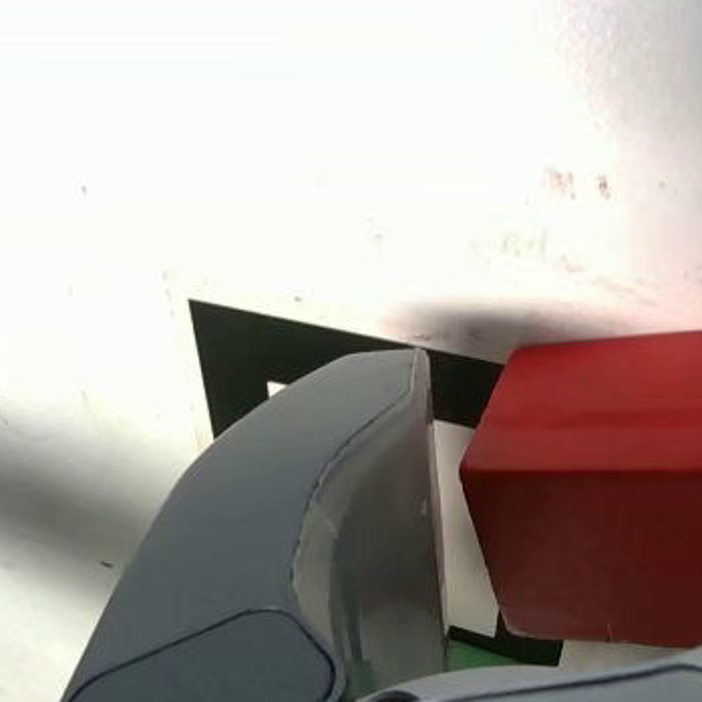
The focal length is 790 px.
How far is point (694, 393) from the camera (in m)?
0.123
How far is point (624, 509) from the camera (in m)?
0.117
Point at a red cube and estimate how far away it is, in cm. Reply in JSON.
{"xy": [598, 465], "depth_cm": 11.5}
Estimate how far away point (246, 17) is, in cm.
13.5
